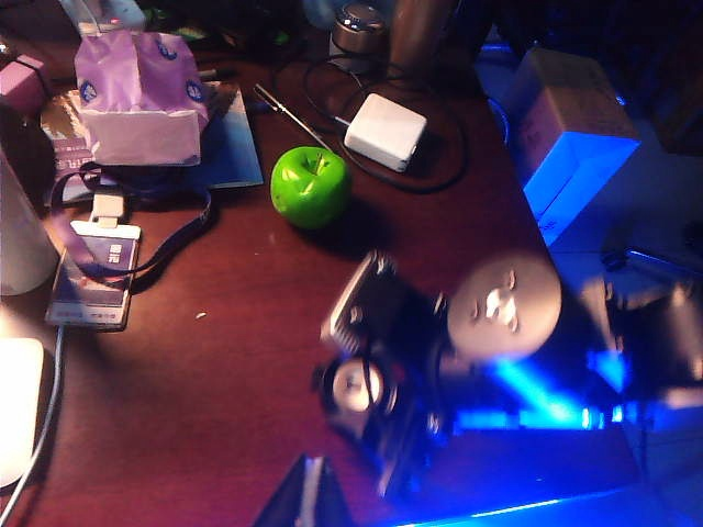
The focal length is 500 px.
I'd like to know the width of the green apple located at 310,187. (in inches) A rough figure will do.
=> 3 inches
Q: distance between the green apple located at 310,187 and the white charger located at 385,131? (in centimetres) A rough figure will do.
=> 16 centimetres
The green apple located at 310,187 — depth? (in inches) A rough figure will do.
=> 18 inches
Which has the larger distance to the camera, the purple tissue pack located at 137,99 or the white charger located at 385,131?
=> the white charger
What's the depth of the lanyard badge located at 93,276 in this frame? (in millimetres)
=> 440 millimetres
